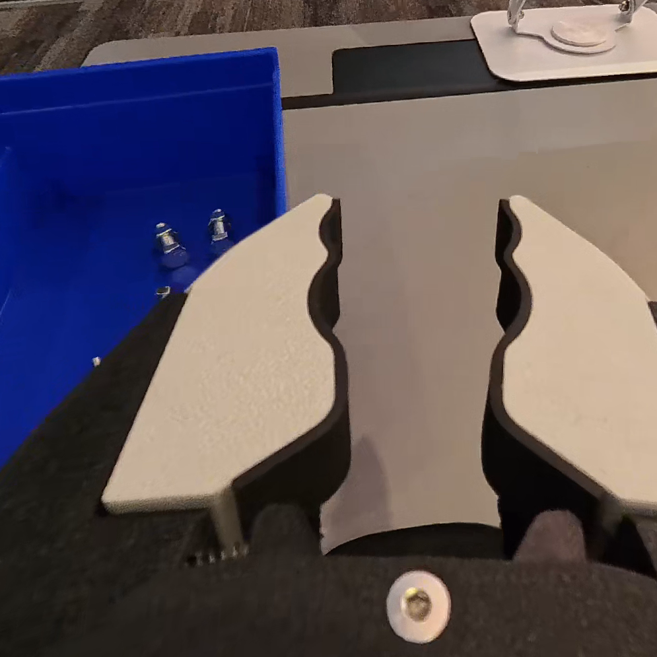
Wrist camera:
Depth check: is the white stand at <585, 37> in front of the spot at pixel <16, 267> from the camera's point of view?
Nope.

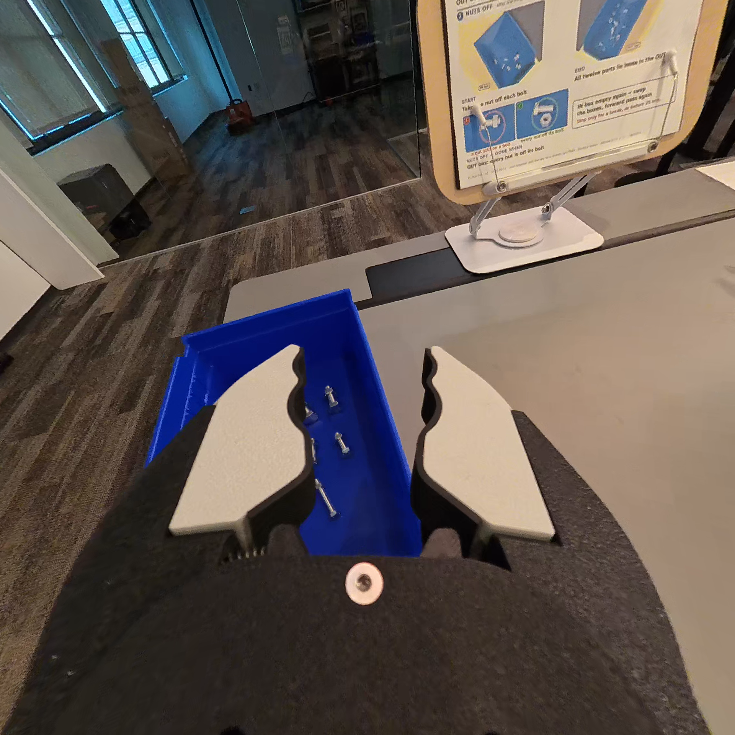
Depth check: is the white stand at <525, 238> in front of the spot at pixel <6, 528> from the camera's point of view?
Yep.

